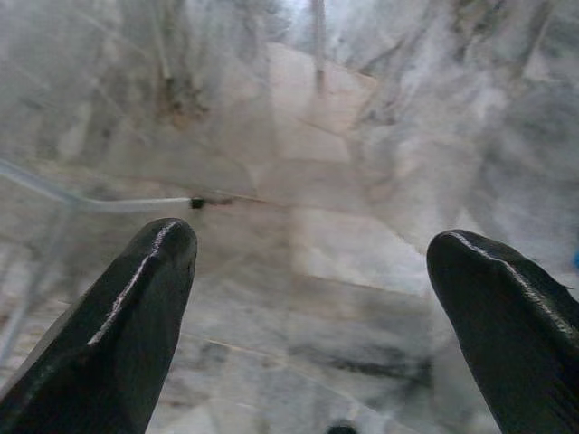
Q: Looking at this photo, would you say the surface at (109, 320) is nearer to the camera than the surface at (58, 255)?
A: Yep.
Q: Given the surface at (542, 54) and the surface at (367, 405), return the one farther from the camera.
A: The surface at (542, 54).
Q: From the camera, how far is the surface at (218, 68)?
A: Around 942 mm.
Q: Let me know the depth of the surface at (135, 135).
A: Around 874 mm.
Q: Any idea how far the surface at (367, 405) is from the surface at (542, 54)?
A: Around 917 mm.
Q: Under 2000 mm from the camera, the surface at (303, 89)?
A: Yep.
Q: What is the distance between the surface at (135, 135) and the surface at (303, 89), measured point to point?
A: Around 423 mm.
